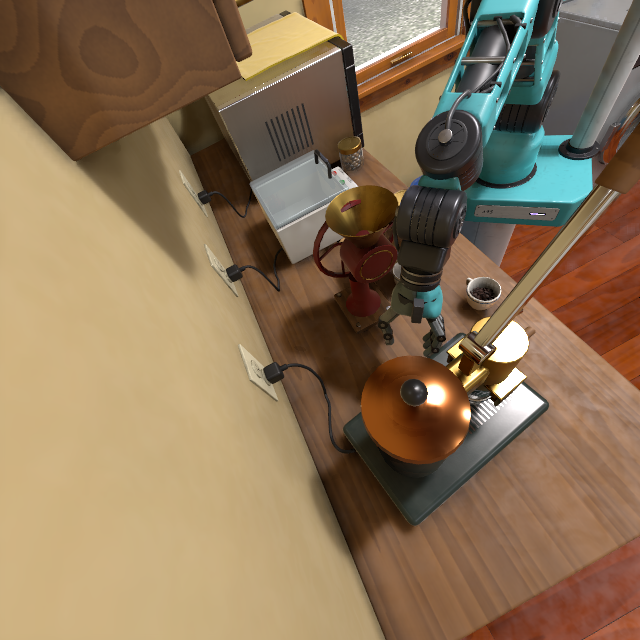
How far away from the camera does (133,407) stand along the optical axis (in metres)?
0.191

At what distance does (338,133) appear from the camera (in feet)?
3.126

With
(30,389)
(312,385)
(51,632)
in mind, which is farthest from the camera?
(312,385)

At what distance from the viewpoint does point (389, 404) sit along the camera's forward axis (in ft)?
1.059

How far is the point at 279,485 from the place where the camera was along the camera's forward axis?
0.360 metres

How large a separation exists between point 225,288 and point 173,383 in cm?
40.7

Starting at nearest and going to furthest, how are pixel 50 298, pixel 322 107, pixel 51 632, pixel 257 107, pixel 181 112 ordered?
pixel 51 632 < pixel 50 298 < pixel 257 107 < pixel 322 107 < pixel 181 112

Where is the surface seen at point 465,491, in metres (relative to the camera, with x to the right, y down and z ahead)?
(0.238, 0.281, 0.508)

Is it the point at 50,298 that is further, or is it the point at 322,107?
the point at 322,107

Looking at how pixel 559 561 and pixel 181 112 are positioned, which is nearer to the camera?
pixel 559 561

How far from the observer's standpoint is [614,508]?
0.456m

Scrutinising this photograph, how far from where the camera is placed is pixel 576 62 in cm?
133.8

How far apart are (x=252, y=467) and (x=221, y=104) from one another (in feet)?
2.862

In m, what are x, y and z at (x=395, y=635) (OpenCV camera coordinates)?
(0.108, 0.451, 0.444)

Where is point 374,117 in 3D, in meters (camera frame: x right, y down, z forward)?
(0.273, -1.015, 1.555)

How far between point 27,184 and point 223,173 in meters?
1.094

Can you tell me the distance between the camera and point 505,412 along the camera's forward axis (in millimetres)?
516

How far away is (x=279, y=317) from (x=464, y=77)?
0.564 m

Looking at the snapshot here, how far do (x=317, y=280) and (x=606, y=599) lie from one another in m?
1.409

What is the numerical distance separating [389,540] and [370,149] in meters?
1.746

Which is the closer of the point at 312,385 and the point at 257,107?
the point at 312,385

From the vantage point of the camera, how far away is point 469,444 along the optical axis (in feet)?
1.658

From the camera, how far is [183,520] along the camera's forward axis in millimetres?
183
